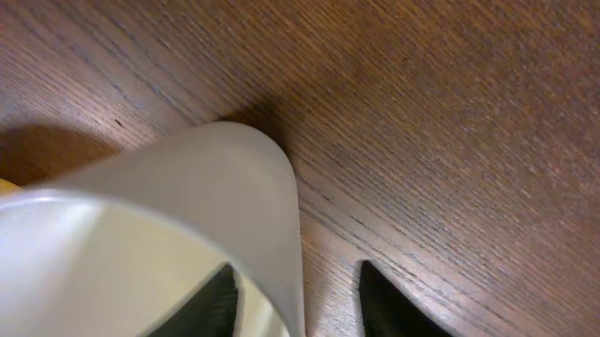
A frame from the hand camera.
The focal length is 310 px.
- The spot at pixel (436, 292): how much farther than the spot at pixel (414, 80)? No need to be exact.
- The gap is 35mm.
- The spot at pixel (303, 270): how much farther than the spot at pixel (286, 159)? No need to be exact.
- The gap is 24mm.
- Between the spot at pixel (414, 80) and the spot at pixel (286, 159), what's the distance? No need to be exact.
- They're about 59mm apart.
